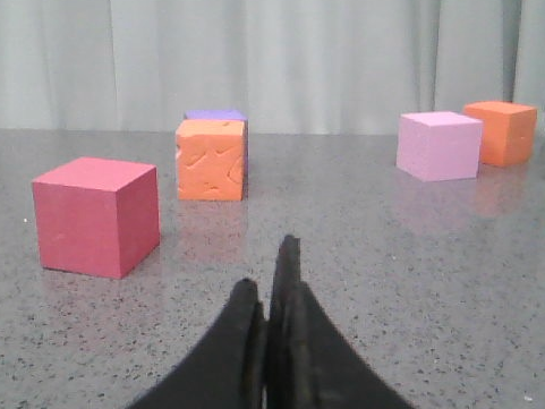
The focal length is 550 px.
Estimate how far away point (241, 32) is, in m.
0.753
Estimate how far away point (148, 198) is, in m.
0.394
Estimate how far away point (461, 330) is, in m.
0.314
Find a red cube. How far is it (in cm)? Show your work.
Position in the image: (96, 204)
Endpoints: (36, 218), (159, 218)
Span in the image = 159 - 36 = 123 px
Real span: about 8.2 cm
Depth = focal length * real span / span in the image = 550 * 8.2 / 123 = 36.7 cm
